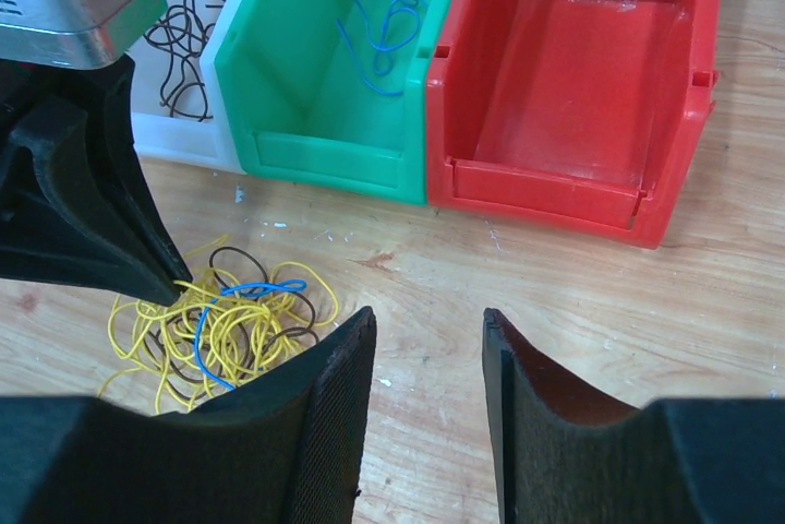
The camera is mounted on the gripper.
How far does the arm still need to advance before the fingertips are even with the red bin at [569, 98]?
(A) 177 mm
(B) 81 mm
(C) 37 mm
A
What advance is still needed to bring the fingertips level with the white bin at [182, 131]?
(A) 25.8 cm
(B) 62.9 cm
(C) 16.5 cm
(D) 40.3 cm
C
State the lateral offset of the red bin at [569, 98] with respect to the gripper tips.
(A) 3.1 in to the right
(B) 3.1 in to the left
A
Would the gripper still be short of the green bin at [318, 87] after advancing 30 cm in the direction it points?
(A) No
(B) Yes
A
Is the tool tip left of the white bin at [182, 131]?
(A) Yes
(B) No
B
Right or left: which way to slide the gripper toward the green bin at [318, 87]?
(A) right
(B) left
B
